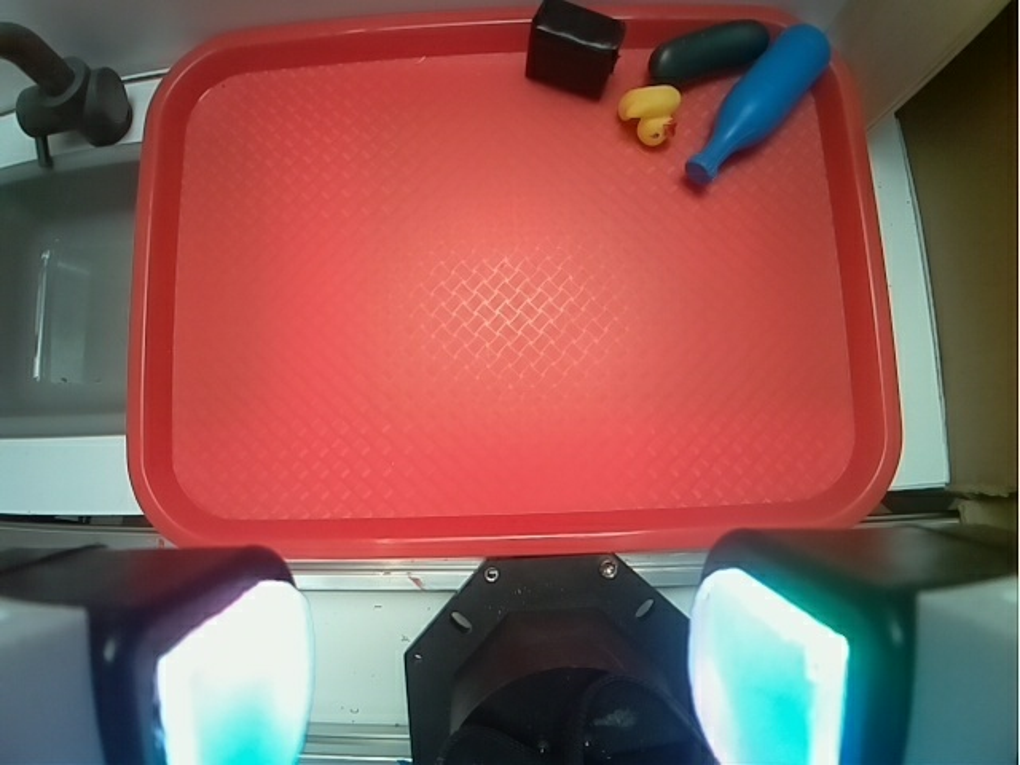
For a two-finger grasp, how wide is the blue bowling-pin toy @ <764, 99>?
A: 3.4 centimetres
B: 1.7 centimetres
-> A
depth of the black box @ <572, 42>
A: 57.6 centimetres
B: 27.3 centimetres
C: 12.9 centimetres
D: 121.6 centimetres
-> B
